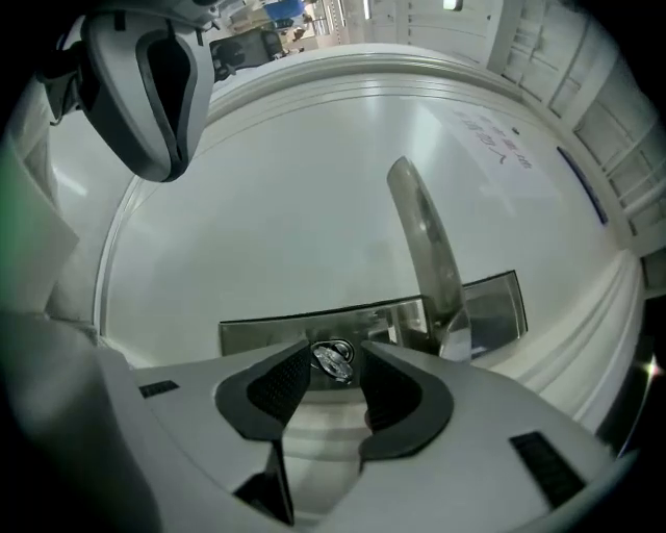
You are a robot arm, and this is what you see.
Operator: Out of the key at [334, 360] and the steel plate at [272, 331], which is closer in?
A. the key
B. the steel plate
Robot: A
Operator: What's the straight distance from the key at [334, 360] over to the surface at [328, 324]?
A. 3.0 centimetres
B. 11.8 centimetres
C. 1.5 centimetres
D. 6.0 centimetres
Robot: A
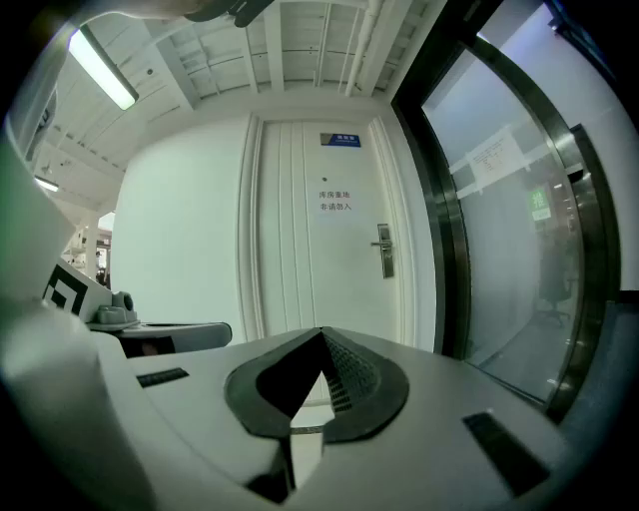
Operator: What's the straight distance from the door lock at [384, 255] over to the surface at [432, 249]?
A. 59.3 centimetres
B. 36.8 centimetres
Robot: B
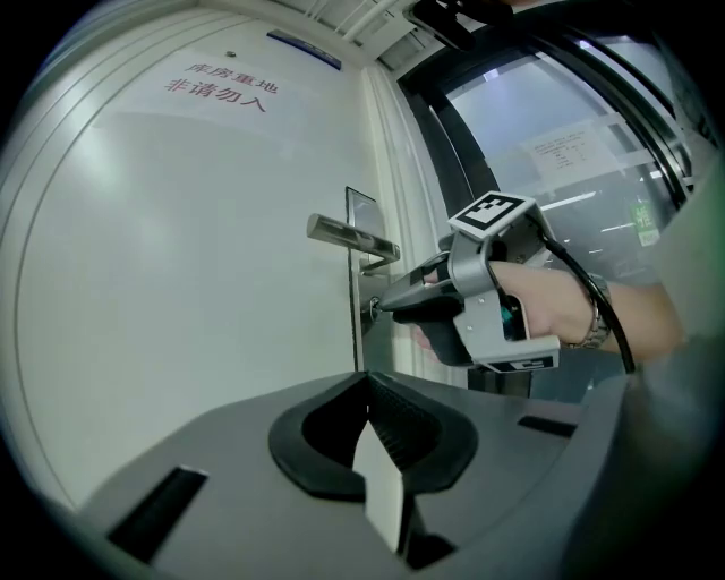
Operator: What's the straight distance from the surface at [460, 348] over to the surface at [483, 340]?
A. 5.0 centimetres
B. 9.5 centimetres
C. 18.0 centimetres
D. 2.6 centimetres
Robot: A
